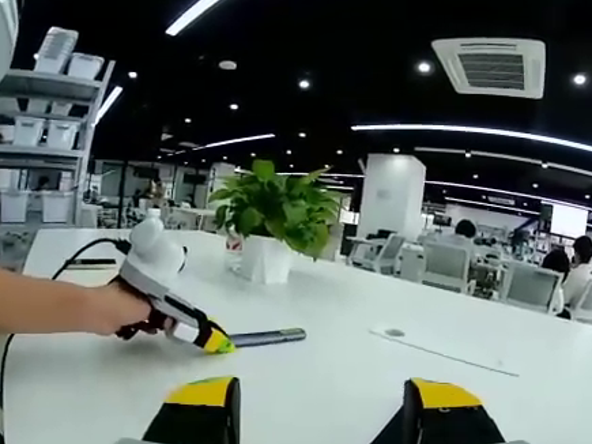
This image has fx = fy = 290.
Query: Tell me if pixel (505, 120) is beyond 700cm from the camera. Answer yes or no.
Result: no
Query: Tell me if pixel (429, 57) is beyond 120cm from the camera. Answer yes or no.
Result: yes
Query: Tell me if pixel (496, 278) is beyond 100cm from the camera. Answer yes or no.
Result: yes
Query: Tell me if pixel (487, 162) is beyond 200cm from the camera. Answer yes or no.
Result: yes
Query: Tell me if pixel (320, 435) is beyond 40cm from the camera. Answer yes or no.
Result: no
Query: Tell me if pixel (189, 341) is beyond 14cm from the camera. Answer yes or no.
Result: yes
